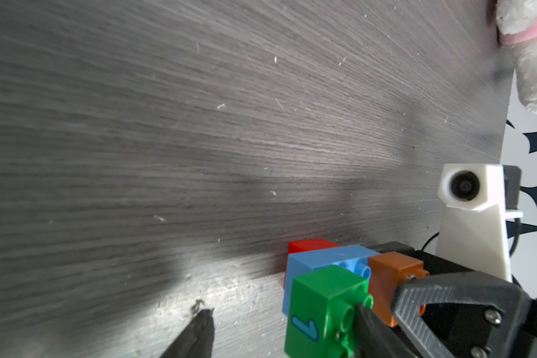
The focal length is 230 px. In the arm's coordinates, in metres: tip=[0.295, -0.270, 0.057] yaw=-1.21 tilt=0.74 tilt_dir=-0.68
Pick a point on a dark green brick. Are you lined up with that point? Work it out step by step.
Dark green brick: pixel (322, 314)
Spot straight below the gripper: (281, 322)
Gap right in the picture ≈ 0.003 m
Gap up in the picture ≈ 0.012 m
Picture right, in the arm's axes = (cos(yaw), sin(yaw)) = (cos(-1.21), sin(-1.21)) = (0.353, -0.936)
Picture up, in the arm's axes = (-sin(yaw), cos(yaw)) = (0.936, 0.353)
Move = gap right × picture right + gap up × picture up = 0.003 × (0.353, -0.936) + 0.012 × (0.936, 0.353) = (0.012, 0.001) m
Goal = tip + move = (0.295, -0.270) + (0.012, 0.001) = (0.307, -0.269) m
Distance to move = √(0.012² + 0.001²) = 0.012 m
Lined up (within 0.02 m)? 0.012 < 0.02, so yes
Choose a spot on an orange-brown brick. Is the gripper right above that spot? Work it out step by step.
Orange-brown brick: pixel (389, 279)
Spot straight below the gripper: (281, 322)
Gap right in the picture ≈ 0.063 m
Gap up in the picture ≈ 0.003 m
Picture right, in the arm's axes = (cos(yaw), sin(yaw)) = (cos(-1.21), sin(-1.21)) = (0.353, -0.936)
Picture up, in the arm's axes = (-sin(yaw), cos(yaw)) = (0.936, 0.353)
Move = gap right × picture right + gap up × picture up = 0.063 × (0.353, -0.936) + 0.003 × (0.936, 0.353) = (0.025, -0.058) m
Goal = tip + move = (0.295, -0.270) + (0.025, -0.058) = (0.320, -0.328) m
Distance to move = √(0.025² + (-0.058)²) = 0.063 m
Lined up (within 0.02 m)? 0.063 ≥ 0.02, so no
